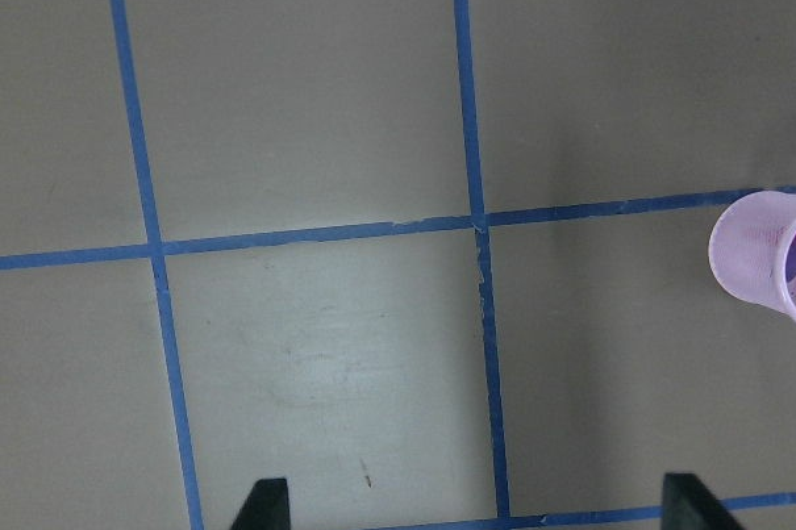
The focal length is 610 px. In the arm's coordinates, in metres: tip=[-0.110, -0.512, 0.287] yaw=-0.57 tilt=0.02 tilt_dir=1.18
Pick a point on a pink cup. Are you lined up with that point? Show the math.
Pink cup: pixel (753, 234)
Where the gripper would land: (445, 309)
Gap right in the picture ≈ 0.194 m
Gap up in the picture ≈ 0.054 m
Picture right, in the arm's axes = (cos(yaw), sin(yaw)) = (cos(-0.57), sin(-0.57)) = (0.842, -0.540)
Picture up, in the arm's axes = (-sin(yaw), cos(yaw)) = (0.540, 0.842)
Move = gap right × picture right + gap up × picture up = 0.194 × (0.842, -0.540) + 0.054 × (0.540, 0.842) = (0.193, -0.059) m
Goal = tip + move = (-0.110, -0.512) + (0.193, -0.059) = (0.083, -0.571) m
Length of the move = √(0.193² + (-0.059)²) = 0.202 m
Lined up (within 0.02 m)? 0.202 ≥ 0.02, so no
